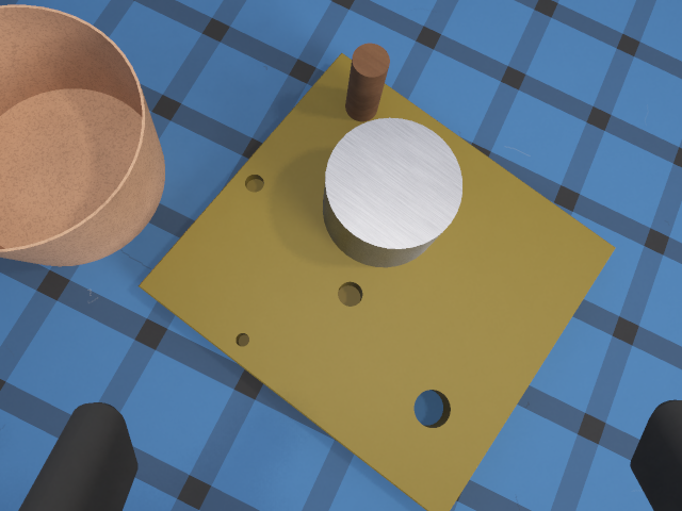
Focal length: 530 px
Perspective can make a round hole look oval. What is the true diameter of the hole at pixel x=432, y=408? 15 millimetres
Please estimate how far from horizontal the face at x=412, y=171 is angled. 0 deg
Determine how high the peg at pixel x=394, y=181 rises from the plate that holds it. 35 millimetres
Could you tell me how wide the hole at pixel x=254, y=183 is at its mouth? 8 millimetres
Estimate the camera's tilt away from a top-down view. 13 deg
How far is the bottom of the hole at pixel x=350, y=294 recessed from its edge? 10 millimetres
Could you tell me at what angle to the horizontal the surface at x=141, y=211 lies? 83 deg
